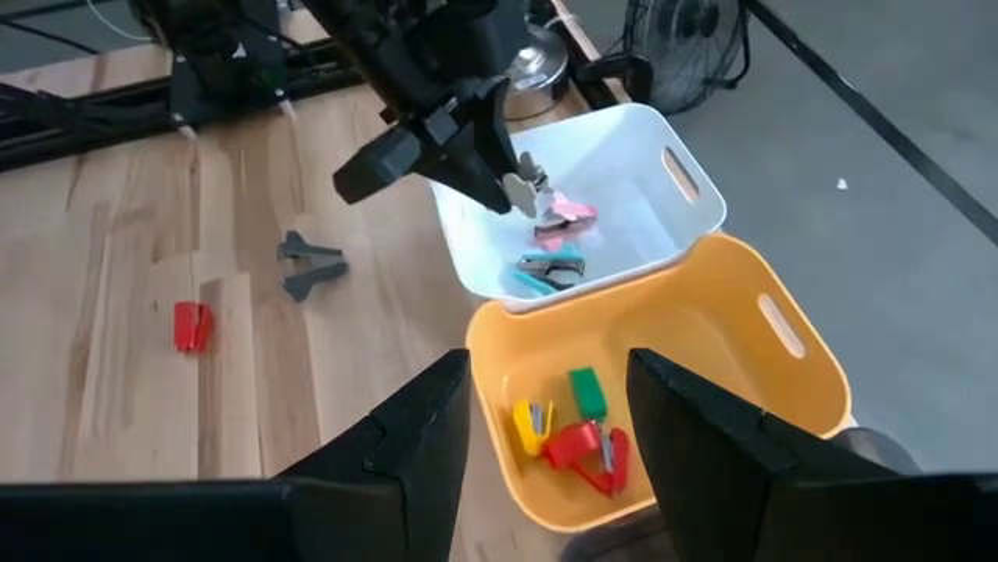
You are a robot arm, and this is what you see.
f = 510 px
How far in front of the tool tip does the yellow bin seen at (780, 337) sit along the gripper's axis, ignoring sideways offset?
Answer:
Around 199 millimeters
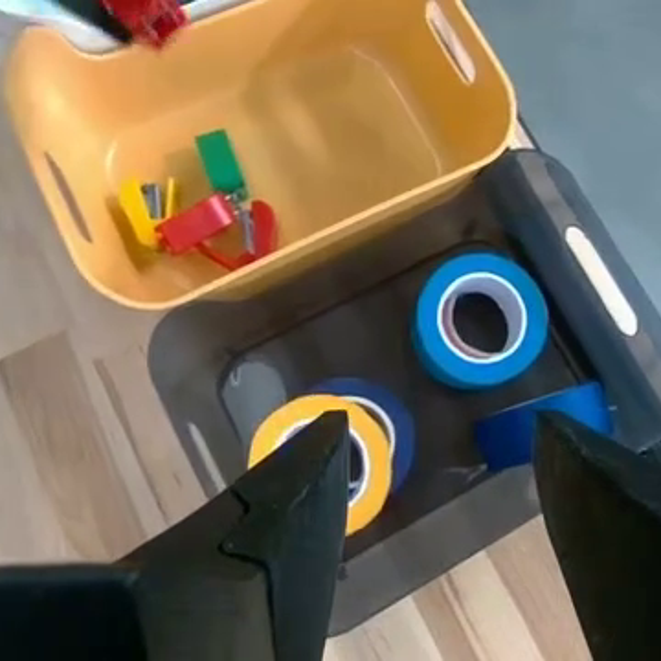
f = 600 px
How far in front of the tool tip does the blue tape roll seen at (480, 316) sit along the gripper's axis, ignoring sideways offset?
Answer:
Around 196 millimeters
